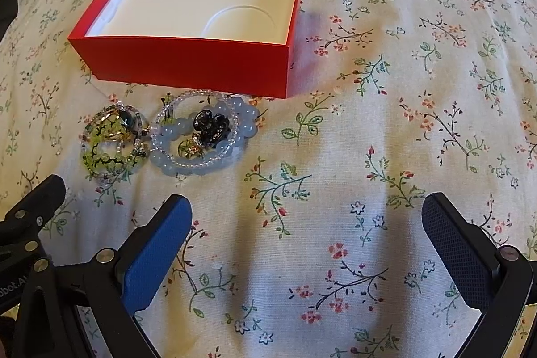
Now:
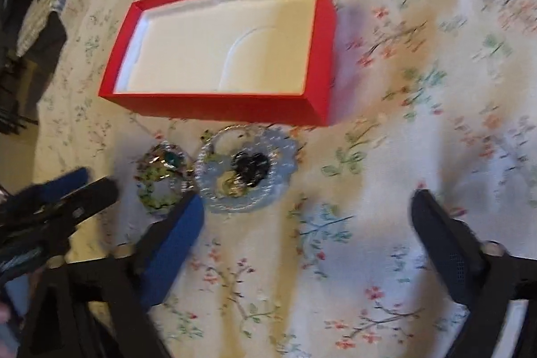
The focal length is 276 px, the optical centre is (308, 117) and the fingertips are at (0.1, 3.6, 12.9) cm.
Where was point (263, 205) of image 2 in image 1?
[219, 167]
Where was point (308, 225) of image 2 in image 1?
[267, 183]
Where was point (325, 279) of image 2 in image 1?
[286, 237]
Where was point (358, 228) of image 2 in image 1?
[317, 186]
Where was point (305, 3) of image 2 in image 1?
out of view
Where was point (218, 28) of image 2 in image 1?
[200, 1]
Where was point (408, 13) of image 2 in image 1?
[358, 22]
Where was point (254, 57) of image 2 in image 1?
[233, 26]
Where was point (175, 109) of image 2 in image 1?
[138, 70]
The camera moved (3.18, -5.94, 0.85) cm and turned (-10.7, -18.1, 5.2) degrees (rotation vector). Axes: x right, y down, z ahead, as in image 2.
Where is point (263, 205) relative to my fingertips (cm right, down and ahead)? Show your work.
In image 1: (219, 167)
Lens distortion: small
Without the rotation = (219, 167) rotated by (10.7, 18.1, -5.2) degrees = (312, 117)
Parallax in y = 117 - 205 = -88 px
Pixels from centre = 117 - 117 = 0 px
Depth = (focal length × move down - pixels from centre × move ahead) / parallax = (276 × (-5.94) - 0 × 0.85) / (-88) = (-1639.44 - 0) / (-88) = -1639.44 / (-88) = 18.6 cm
Right of the camera ≈ -3.2 cm
Down from the camera ≈ 6.3 cm
Offset = (right, down, depth) - fingertips = (-3.2, 6.3, 18.6) - (0.1, 3.6, 12.9) = (-3.3, 2.7, 5.7) cm
If I closed now, would that point be between the fingertips? no
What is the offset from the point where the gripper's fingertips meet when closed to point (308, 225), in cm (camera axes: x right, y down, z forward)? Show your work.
In image 1: (267, 183)
Lens distortion: small
Without the rotation = (267, 183) rotated by (10.7, 18.1, -5.2) degrees = (359, 130)
Parallax in y = 130 - 225 = -95 px
Pixels from centre = 130 - 117 = 13 px
Depth = (focal length × move down - pixels from centre × move ahead) / parallax = (276 × (-5.94) - 13 × 0.85) / (-95) = (-1639.44 - 11.05) / (-95) = -1650.49 / (-95) = 17.4 cm
Right of the camera ≈ 0.0 cm
Down from the camera ≈ 7.2 cm
Offset = (right, down, depth) - fingertips = (0.0, 7.2, 17.4) - (0.1, 3.6, 12.9) = (-0.1, 3.6, 4.5) cm
If I closed now, would that point be between the fingertips? no
